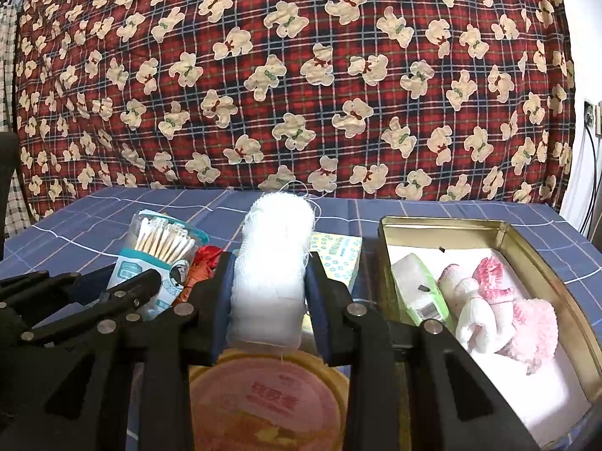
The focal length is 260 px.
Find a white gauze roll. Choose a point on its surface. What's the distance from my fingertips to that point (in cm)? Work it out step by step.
Where the fingertips would meet: pixel (269, 263), depth: about 12.9 cm
White gauze roll: pixel (267, 291), depth: about 9.8 cm
Forward = object depth - fingertip depth = 9.8 - 12.9 = -3.1 cm
Right of the fingertips: about -0.1 cm
Down from the fingertips: about 0.3 cm
Straight-line distance = sqrt(forward^2 + right^2 + down^2) = sqrt((-3.1)^2 + (-0.1)^2 + 0.3^2) = 3.1 cm
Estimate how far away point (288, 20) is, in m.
0.38
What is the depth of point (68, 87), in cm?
50.4
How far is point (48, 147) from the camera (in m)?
0.61
